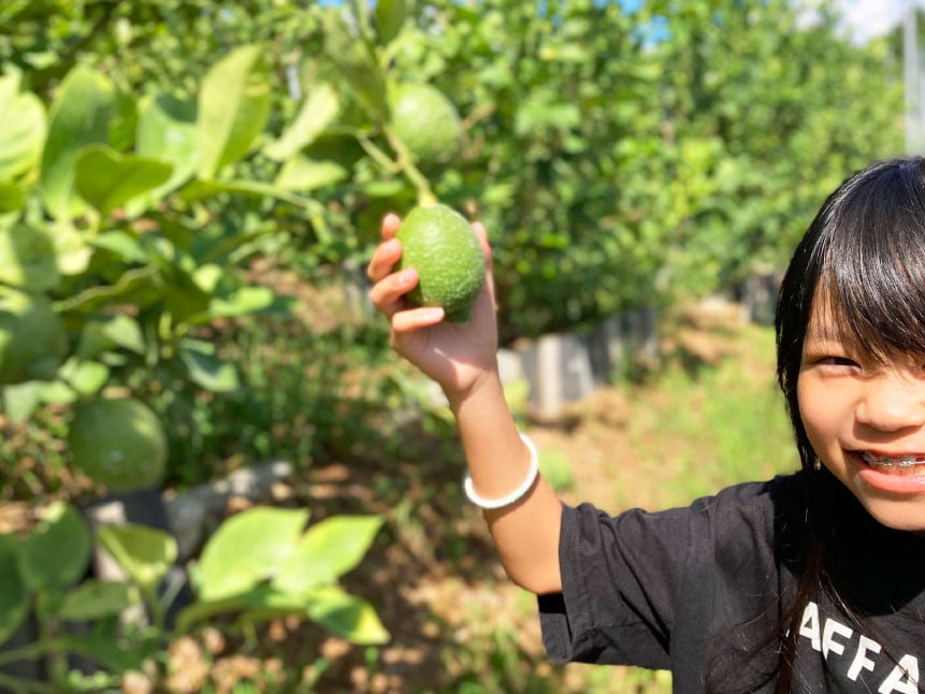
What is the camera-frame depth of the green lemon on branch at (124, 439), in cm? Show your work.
Opposite edges: (69, 445), (168, 446)
True size parallel to the image plane: about 11.7 cm
Apparent size = sqrt((168 - 69)^2 + (446 - 445)^2) = 99 px
Focal length: about 960 px
Distance from the camera = focal length * true size / apparent size = 960 * 11.7 / 99 = 113.5 cm
